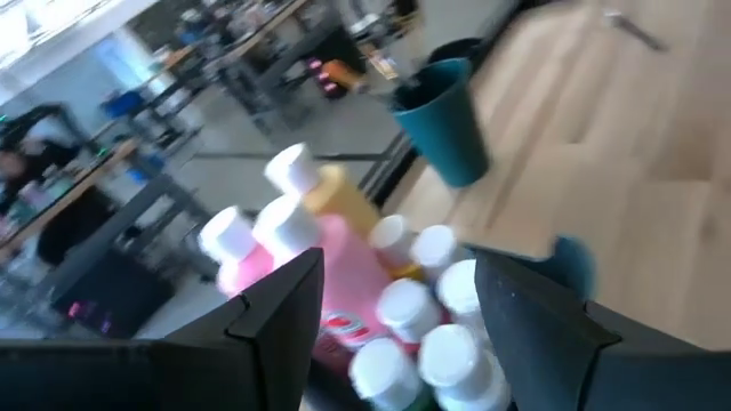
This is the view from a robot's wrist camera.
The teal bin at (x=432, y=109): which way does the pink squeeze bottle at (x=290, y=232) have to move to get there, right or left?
Right.
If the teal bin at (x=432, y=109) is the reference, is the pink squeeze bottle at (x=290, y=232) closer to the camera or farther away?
Closer.
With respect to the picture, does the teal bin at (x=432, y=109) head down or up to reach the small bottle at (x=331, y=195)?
Down.
